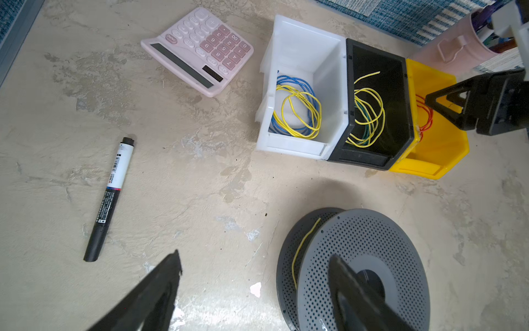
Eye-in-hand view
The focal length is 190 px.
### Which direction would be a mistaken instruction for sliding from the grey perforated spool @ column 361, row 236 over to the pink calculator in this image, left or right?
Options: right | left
right

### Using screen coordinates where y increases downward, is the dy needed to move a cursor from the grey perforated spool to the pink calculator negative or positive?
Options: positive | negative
negative

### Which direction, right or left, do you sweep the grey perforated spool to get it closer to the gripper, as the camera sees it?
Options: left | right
left

